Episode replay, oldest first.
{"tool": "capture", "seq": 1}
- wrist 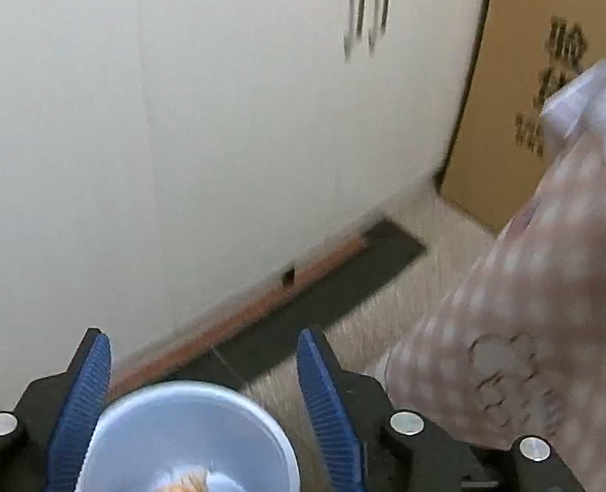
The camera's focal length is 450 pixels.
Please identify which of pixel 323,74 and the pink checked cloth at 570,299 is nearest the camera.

The pink checked cloth at 570,299.

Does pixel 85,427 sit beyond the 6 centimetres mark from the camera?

Yes.

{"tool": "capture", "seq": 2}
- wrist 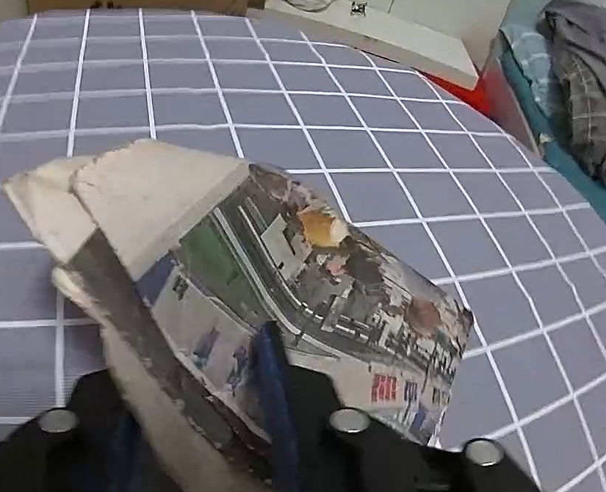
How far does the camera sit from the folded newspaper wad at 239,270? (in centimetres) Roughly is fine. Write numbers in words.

Twelve centimetres.

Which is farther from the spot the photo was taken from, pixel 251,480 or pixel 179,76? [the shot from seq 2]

Pixel 179,76.

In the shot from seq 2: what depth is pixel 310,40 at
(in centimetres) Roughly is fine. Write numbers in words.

Thirty centimetres.

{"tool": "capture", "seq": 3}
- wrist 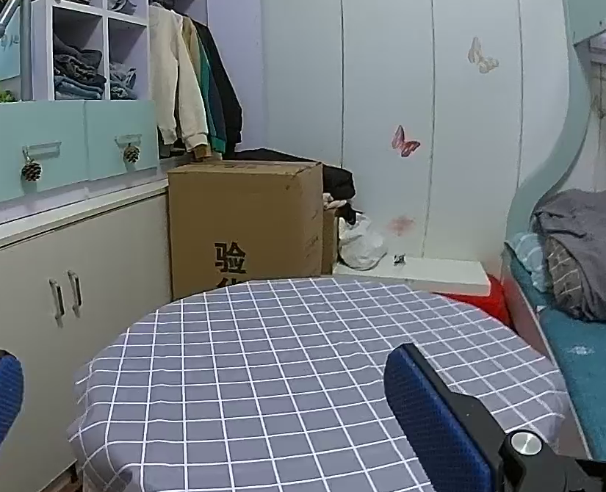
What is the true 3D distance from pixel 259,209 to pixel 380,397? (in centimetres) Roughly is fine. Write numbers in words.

Ninety-four centimetres.

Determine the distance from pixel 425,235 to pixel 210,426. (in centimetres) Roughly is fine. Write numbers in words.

One hundred sixty-nine centimetres.

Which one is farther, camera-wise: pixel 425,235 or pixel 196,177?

Pixel 425,235.

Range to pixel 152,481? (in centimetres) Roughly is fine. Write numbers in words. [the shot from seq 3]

Thirty-three centimetres.

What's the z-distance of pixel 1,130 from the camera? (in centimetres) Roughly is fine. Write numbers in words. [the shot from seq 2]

Seventeen centimetres.

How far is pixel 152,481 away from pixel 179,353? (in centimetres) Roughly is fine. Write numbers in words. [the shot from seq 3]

Twenty-three centimetres.

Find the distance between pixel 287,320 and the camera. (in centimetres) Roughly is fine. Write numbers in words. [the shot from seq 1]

Ninety-three centimetres.

